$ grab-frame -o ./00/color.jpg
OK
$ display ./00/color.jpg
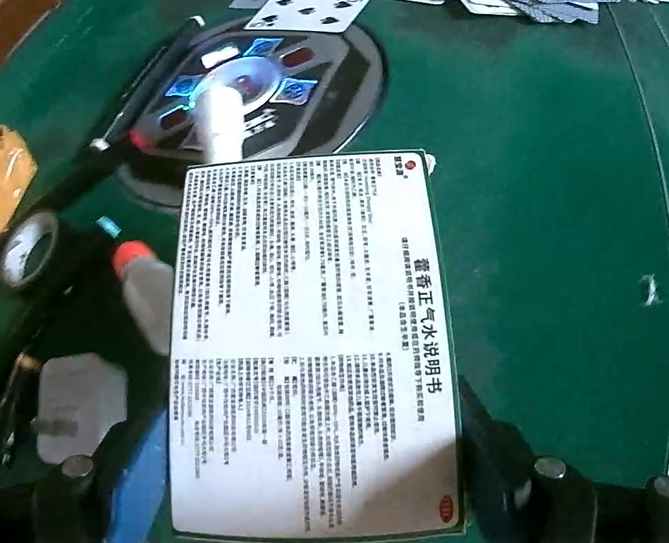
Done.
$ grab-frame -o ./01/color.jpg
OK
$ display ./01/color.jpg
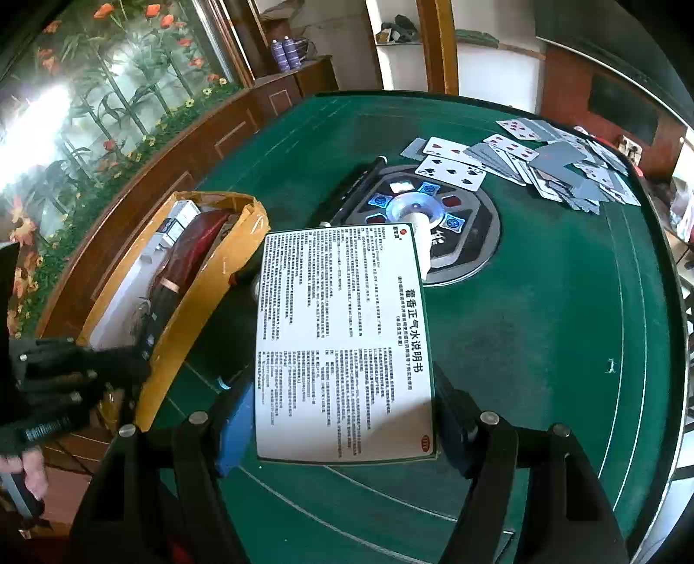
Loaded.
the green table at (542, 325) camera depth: 7.5 inches.
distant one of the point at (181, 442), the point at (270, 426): The point at (270, 426).
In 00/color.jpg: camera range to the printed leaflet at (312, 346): 4.0 inches.
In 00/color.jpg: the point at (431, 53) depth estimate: 10.0 inches.
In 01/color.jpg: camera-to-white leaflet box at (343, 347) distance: 4.0 inches.
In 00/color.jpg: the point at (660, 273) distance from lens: 6.5 inches.
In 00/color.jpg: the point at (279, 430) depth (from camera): 3.7 inches.
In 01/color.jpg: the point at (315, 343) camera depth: 4.0 inches.
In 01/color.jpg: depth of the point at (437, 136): 14.5 inches.
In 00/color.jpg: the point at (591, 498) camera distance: 2.5 inches.
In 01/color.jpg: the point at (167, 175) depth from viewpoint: 33.8 inches.
